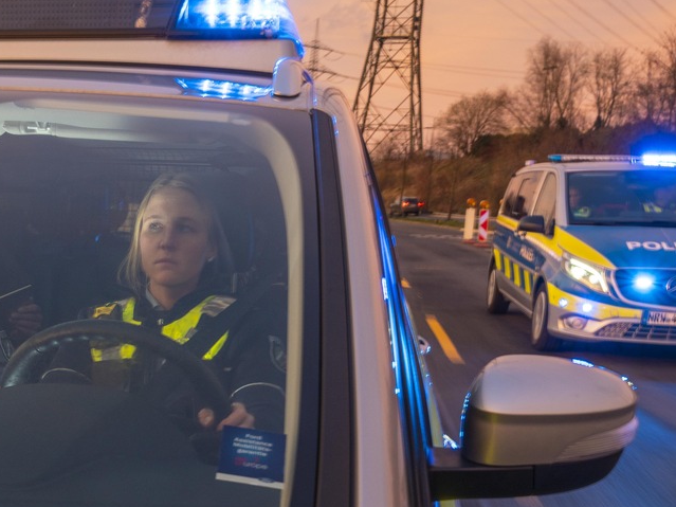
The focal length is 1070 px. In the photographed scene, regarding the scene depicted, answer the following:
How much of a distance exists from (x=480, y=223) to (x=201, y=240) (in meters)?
27.3

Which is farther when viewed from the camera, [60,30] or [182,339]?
[60,30]

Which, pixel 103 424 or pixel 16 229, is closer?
pixel 103 424

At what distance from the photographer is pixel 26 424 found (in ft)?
5.32

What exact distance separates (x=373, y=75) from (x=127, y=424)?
52.3 metres

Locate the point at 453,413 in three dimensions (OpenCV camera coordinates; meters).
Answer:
(0.74, 1.03, 6.99)

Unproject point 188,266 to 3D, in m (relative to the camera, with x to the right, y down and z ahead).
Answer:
(-0.31, 0.03, 2.18)

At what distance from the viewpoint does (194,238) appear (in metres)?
2.20

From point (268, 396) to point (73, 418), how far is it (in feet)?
1.00

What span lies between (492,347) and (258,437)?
8.86 m

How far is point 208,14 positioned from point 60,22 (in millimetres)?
410

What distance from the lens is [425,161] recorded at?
73.9 metres

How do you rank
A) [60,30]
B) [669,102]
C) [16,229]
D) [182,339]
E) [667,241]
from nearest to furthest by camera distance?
1. [182,339]
2. [16,229]
3. [60,30]
4. [667,241]
5. [669,102]

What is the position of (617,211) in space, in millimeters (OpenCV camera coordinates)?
(2683, -405, 10622)

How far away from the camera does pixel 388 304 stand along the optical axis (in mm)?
1674

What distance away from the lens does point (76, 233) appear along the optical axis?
2.18 meters

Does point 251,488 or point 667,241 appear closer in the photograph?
point 251,488

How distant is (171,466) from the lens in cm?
156

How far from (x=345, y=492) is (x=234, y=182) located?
3.31 feet

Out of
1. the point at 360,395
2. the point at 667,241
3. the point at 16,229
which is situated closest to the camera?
the point at 360,395

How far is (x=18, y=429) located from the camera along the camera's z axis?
161 cm

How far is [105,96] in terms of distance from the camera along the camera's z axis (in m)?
2.03

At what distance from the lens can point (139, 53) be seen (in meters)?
2.87
